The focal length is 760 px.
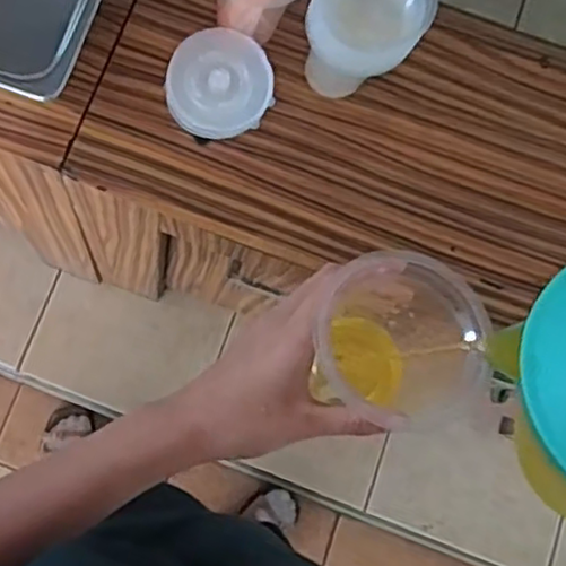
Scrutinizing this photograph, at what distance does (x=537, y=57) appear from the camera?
75.6cm

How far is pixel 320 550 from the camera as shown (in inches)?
51.67

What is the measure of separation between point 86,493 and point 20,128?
0.41 m

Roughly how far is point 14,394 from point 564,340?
110.9 cm

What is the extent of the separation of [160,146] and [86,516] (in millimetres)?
398

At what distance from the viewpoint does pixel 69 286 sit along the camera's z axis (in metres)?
1.21

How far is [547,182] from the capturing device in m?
0.75

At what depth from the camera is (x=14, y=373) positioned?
1185 mm

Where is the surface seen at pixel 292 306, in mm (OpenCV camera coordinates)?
(3, 12, 404)

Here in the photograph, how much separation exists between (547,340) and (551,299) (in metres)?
0.02

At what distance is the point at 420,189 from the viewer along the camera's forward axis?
2.412ft

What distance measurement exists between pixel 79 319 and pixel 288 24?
677mm

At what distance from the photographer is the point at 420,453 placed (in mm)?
1251

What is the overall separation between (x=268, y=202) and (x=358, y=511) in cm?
71.5

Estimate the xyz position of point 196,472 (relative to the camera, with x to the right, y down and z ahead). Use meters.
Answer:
(-0.153, 0.323, 1.307)

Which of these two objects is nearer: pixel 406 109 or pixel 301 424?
pixel 301 424

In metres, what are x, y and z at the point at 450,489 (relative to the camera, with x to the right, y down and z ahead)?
(0.251, 0.318, 1.253)

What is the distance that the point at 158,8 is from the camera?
0.72 m

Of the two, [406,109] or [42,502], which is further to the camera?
[406,109]

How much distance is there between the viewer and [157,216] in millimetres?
701
